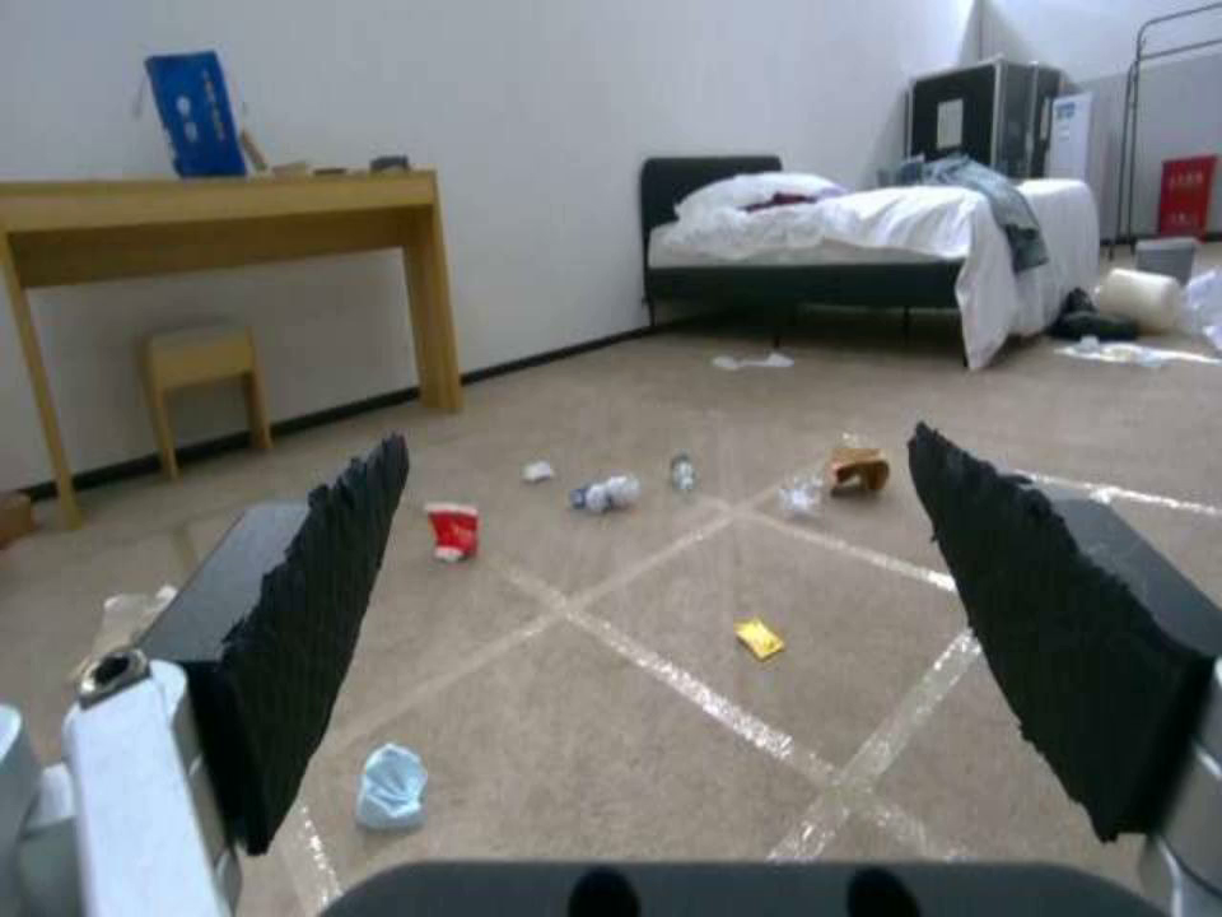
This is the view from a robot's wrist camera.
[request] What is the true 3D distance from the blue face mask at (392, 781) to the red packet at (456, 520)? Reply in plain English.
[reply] Between the blue face mask at (392, 781) and the red packet at (456, 520), the distance is 26.4 inches.
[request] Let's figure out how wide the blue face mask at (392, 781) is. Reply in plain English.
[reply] The real width of the blue face mask at (392, 781) is roughly 3.1 inches.
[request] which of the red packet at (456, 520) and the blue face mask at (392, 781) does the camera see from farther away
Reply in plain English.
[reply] When the red packet at (456, 520) and the blue face mask at (392, 781) are compared by camera distance, the farther is the red packet.
